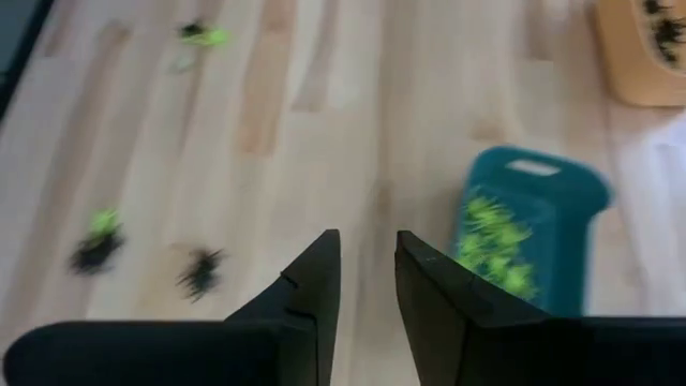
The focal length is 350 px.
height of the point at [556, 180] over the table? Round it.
4 centimeters
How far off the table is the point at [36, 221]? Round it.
0 centimeters
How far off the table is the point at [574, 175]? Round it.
5 centimeters
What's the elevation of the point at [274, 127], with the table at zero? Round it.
0 centimeters
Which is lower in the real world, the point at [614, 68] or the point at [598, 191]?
the point at [614, 68]
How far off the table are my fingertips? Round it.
19 centimeters
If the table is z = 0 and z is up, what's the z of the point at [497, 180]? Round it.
2 centimeters
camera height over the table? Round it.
30 centimeters
